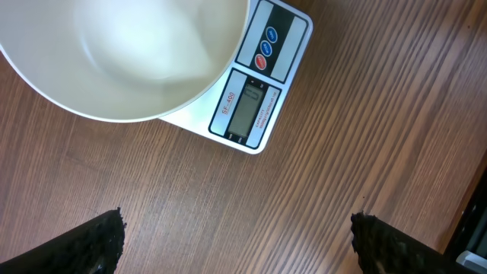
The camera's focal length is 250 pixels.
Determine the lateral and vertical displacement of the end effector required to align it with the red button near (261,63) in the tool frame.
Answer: right: 0.017 m; up: 0.030 m
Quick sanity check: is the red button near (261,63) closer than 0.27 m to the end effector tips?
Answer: yep
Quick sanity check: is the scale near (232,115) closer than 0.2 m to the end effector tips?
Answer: yep
